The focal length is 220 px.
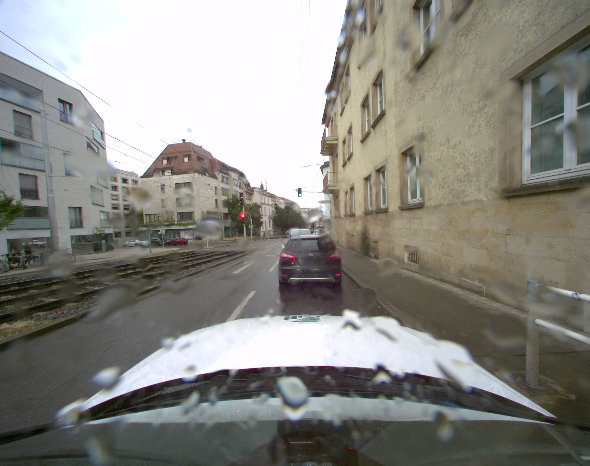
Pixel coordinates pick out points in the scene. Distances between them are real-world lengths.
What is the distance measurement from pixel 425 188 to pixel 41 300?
35.8 ft

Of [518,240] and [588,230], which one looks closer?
[588,230]

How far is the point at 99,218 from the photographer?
2901cm

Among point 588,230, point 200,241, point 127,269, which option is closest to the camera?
point 588,230

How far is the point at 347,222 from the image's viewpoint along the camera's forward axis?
1636cm

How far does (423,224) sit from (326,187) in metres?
13.9

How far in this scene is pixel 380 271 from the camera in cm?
739

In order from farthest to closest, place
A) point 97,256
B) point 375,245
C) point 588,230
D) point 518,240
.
point 97,256, point 375,245, point 518,240, point 588,230

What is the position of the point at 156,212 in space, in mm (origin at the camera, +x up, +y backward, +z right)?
(4220, -49217, -31776)

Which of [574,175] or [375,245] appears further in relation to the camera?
[375,245]

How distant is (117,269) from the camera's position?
423 inches

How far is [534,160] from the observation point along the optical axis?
3.66 m

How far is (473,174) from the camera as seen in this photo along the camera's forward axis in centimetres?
438

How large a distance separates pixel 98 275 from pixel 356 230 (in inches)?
521

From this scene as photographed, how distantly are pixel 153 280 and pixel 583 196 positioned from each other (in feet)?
35.4

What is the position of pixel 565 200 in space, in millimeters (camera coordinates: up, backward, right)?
(408, -2881, 3474)

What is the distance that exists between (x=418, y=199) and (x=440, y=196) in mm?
1412

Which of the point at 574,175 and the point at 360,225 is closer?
the point at 574,175

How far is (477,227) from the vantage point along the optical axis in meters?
4.33

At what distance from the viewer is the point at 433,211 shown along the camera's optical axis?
5.75m

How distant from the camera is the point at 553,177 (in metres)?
3.18

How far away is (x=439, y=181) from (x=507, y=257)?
2410 millimetres

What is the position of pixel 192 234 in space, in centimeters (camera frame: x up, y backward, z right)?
(-55, -4788, -2309)
